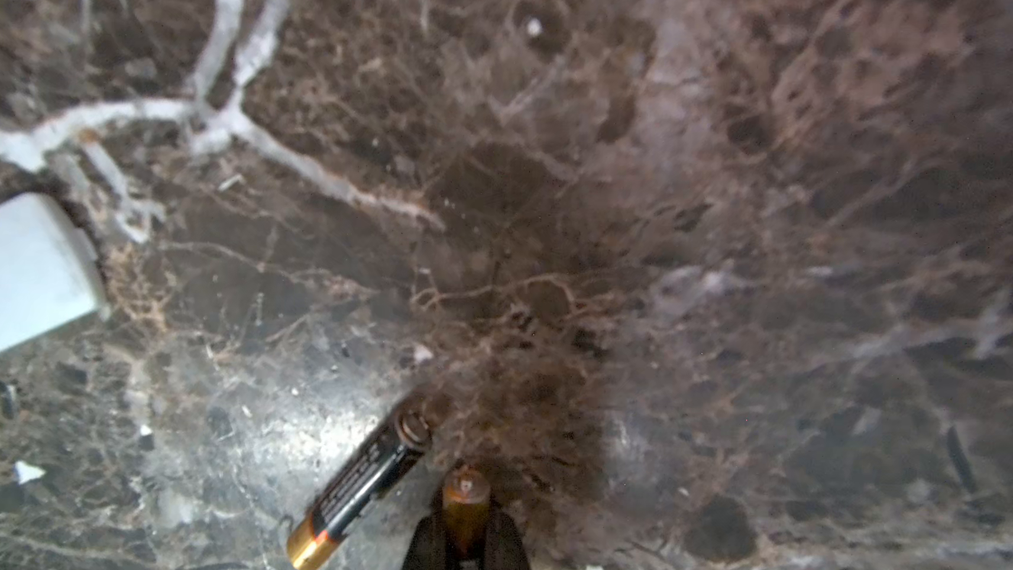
- width of the battery at column 400, row 439 (centimeters): 1
- the battery at column 400, row 439 long side (centimeters): 5
